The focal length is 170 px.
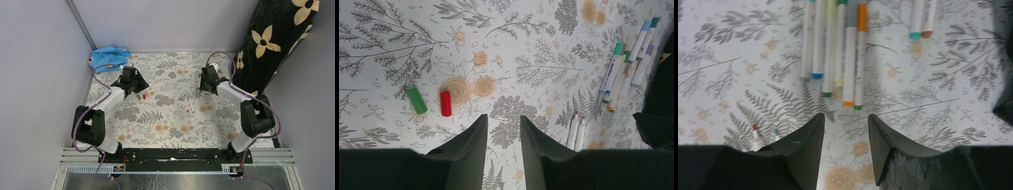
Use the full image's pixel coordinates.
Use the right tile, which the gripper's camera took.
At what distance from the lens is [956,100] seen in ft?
0.717

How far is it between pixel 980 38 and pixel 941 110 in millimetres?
100

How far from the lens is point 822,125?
134 mm

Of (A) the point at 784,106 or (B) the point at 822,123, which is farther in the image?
(A) the point at 784,106

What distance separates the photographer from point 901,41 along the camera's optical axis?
8.17 inches

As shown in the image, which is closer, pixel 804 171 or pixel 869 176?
pixel 804 171

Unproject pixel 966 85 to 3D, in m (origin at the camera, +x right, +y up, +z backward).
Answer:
(0.152, 0.014, -0.216)

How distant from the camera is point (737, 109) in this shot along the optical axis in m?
0.218

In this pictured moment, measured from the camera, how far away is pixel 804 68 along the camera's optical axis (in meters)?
0.202

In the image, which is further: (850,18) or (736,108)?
(736,108)

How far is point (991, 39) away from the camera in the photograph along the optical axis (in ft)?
0.681

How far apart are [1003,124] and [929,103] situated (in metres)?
0.104

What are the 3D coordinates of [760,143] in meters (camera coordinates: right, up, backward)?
(-0.114, -0.061, -0.224)

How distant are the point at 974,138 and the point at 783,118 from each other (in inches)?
10.05

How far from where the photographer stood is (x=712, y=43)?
20.6 centimetres

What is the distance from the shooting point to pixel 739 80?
0.213 meters

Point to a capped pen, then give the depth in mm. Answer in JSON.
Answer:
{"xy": [860, 55], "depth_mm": 198}

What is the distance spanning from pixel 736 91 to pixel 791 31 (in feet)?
0.337
